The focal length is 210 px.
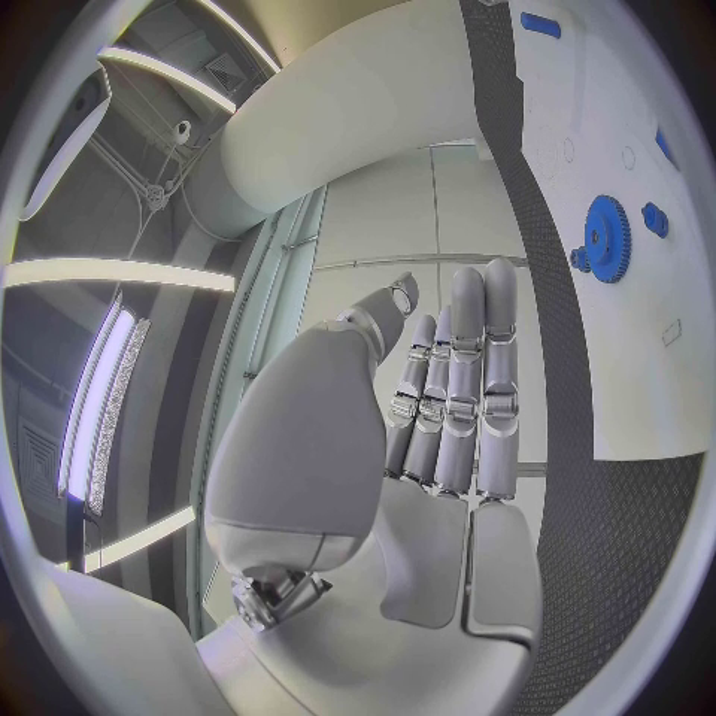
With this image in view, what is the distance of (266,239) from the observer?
193.2 cm

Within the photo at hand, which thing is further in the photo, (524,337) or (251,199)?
(251,199)

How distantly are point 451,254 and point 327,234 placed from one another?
87.8 cm

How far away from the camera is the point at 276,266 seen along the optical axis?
2073mm

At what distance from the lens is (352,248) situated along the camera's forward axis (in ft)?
4.13

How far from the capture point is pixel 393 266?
1122mm

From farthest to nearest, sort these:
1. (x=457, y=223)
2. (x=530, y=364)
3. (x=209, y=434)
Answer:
(x=209, y=434) → (x=457, y=223) → (x=530, y=364)

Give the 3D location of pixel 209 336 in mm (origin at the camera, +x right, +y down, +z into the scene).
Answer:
(-1293, -156, 1446)

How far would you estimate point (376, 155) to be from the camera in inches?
43.74

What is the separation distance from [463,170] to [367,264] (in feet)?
2.95

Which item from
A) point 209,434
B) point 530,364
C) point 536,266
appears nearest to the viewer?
point 536,266

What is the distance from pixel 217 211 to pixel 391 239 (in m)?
1.59

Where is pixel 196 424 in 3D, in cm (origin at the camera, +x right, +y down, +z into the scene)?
(-123.5, 39.0, 119.6)

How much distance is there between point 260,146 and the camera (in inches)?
38.88

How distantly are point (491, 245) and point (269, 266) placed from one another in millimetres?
2038

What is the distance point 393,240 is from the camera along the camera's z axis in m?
1.16

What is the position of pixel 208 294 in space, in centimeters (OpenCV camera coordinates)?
(-140.3, -47.4, 151.7)

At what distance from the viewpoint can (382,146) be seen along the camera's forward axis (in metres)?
1.04

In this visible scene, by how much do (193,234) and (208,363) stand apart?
3.317 feet

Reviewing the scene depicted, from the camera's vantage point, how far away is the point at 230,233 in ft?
5.52

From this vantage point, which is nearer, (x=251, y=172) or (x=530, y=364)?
(x=530, y=364)

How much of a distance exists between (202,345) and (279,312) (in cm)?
77.2

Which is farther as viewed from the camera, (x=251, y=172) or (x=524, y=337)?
(x=251, y=172)
